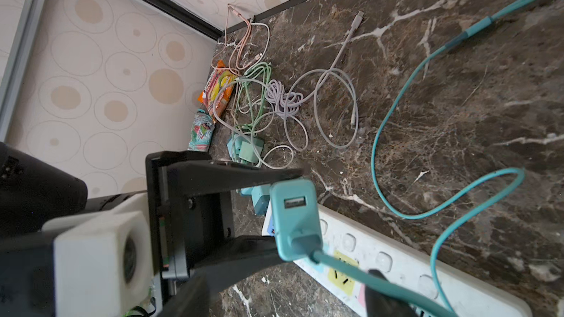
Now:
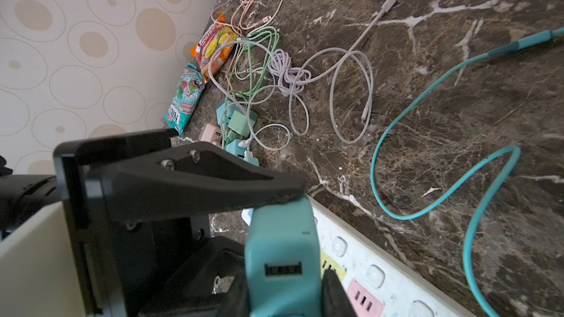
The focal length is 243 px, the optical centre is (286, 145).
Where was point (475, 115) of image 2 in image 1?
[445, 100]
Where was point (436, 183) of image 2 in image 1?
[424, 167]
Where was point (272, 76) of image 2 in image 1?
[270, 105]
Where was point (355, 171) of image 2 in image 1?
[354, 172]
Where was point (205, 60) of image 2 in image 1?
[211, 103]
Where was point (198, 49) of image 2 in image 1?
[204, 95]
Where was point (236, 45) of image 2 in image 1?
[236, 85]
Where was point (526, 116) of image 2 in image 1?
[487, 91]
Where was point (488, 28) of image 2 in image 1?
[441, 24]
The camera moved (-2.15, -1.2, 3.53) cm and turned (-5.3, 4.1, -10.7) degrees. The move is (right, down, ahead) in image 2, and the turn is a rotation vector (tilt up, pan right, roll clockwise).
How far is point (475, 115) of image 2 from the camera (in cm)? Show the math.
Same point in image 1: (445, 100)
Lens distortion: small
With the camera's turn undone = (445, 100) rotated by (5.3, -4.1, 10.7) degrees = (431, 107)
Disparity in x = 431 - 475 = -44 px
Pixels from centre = 431 - 286 = 145 px
Depth = (focal length * move right - pixels from centre * move ahead) / disparity = (243 * (-2.15) - 145 * 3.53) / (-44) = (-522.45 - 511.85) / (-44) = -1034.3 / (-44) = 23.5 cm
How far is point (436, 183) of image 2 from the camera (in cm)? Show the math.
Same point in image 1: (424, 167)
Lens distortion: small
With the camera's turn undone = (424, 167) rotated by (5.3, -4.1, 10.7) degrees = (397, 167)
Disparity in x = 397 - 436 = -39 px
Pixels from centre = 397 - 286 = 111 px
Depth = (focal length * move right - pixels from centre * move ahead) / disparity = (243 * (-2.15) - 111 * 3.53) / (-39) = (-522.45 - 391.83) / (-39) = -914.28 / (-39) = 23.4 cm
